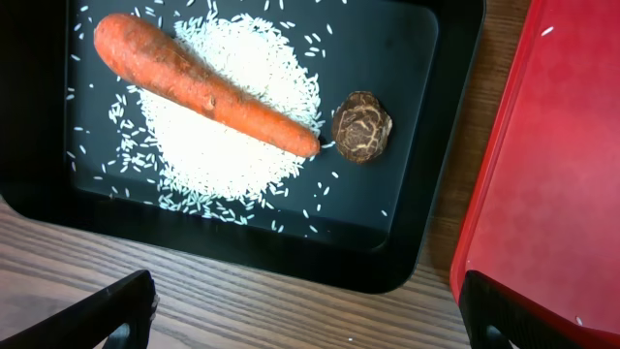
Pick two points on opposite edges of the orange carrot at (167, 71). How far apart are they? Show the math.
Actual size ~ 12.9 cm
Edge pixels: (98, 25), (288, 152)
Size in the image = sqrt((288 - 98)**2 + (152 - 25)**2) = 229 px
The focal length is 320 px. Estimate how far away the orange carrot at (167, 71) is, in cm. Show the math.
Depth = focal length * actual size / size in the image = 320 * 12.9 / 229 = 18.0 cm
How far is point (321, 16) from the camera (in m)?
0.20
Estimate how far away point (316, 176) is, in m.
0.22
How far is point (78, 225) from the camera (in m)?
0.20
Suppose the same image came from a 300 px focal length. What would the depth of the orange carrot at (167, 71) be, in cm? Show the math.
Depth = focal length * actual size / size in the image = 300 * 12.9 / 229 = 16.9 cm
